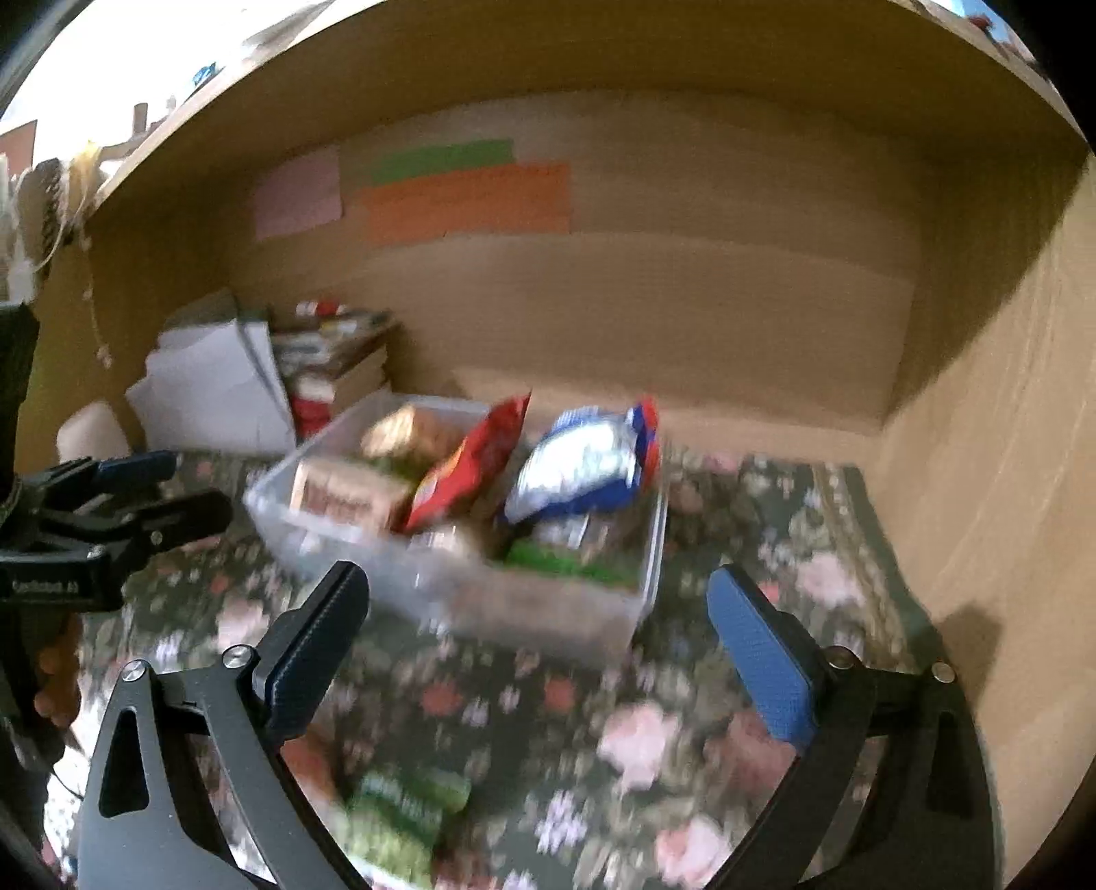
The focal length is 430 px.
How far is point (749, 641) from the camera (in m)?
0.079
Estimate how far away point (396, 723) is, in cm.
17.9
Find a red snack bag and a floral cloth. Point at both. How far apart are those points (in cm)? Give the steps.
Red snack bag: pixel (485, 452), depth ~ 24.1 cm
Floral cloth: pixel (629, 777), depth ~ 15.3 cm
Offset in the image plane ~ 16.8 cm
Depth offset = 24.1 - 15.3 = 8.8 cm
Straight-line distance = sqrt(offset in the image plane**2 + depth offset**2) = sqrt(16.8**2 + 8.8**2) = 19.0 cm
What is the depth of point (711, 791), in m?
0.139
